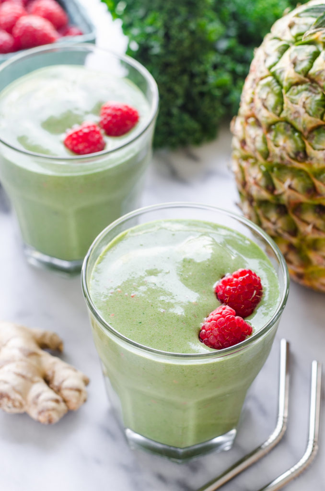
Operator: Sanity check: how long is the clear glass tumbler at (193, 373) really? Use inches. A rough figure will do.
Robot: about 5 inches
Operator: Camera distance of the raspberry at (224, 328)? Use inches. A rough figure will do.
Robot: about 15 inches
Operator: How much length does the faceted glass base at (177, 451) have? Use inches. A rough figure will do.
Robot: about 2 inches
Operator: Would the clear glass tumbler at (193, 373) go between two walls 5.7 inches apart?
Robot: yes
